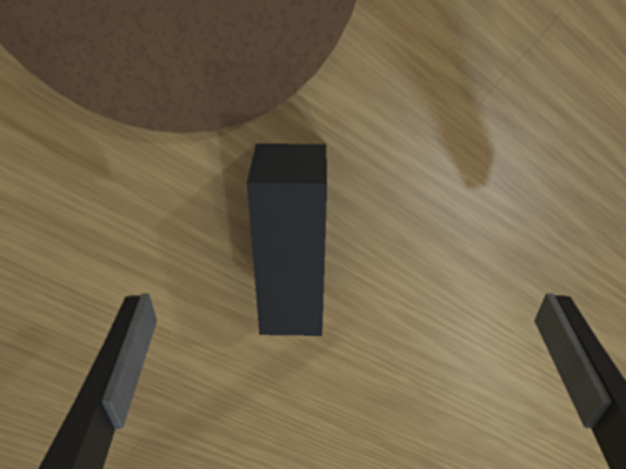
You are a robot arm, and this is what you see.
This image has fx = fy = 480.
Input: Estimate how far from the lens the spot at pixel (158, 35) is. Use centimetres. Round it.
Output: 12
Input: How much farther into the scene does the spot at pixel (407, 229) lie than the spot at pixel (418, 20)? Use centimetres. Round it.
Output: 4
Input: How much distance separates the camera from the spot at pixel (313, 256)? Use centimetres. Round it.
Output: 14
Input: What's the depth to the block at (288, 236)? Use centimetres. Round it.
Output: 13
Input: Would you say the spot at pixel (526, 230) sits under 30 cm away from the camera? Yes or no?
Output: yes
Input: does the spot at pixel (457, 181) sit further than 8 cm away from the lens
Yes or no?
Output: yes
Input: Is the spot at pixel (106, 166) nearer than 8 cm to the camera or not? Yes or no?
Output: no
